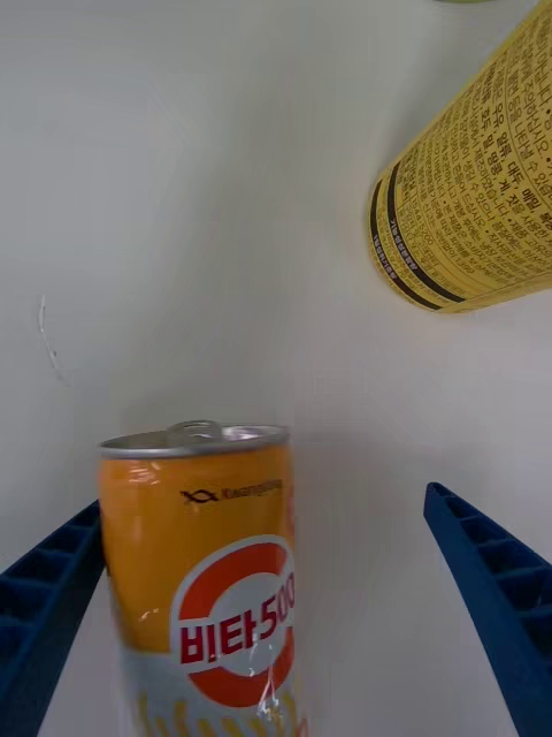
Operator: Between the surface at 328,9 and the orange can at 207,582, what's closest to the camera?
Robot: the orange can at 207,582
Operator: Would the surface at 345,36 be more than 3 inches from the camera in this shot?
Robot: Yep
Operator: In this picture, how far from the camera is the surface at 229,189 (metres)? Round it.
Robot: Roughly 0.16 metres.
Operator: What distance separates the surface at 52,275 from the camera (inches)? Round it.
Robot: Approximately 6 inches.
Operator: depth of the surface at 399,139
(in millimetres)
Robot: Looks like 177 millimetres.
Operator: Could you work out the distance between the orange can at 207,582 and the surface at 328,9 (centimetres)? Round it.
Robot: That's roughly 20 centimetres.
